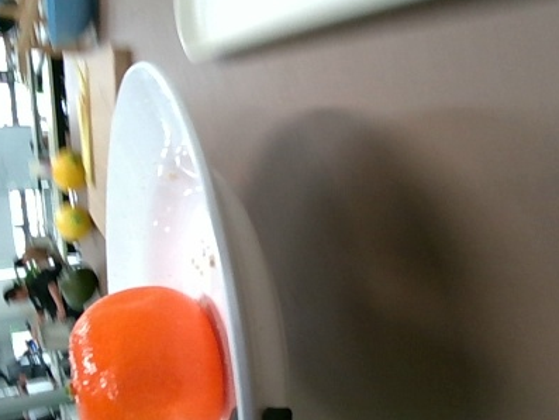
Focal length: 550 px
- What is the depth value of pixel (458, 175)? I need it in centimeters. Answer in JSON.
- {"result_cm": 15.5}
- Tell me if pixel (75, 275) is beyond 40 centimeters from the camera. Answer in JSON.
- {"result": true}
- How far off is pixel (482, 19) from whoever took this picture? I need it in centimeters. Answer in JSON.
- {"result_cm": 14.4}
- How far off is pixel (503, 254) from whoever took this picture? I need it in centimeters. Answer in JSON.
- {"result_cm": 14.0}
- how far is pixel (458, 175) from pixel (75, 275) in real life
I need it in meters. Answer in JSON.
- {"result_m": 0.991}
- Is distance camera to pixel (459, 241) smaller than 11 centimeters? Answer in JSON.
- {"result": false}
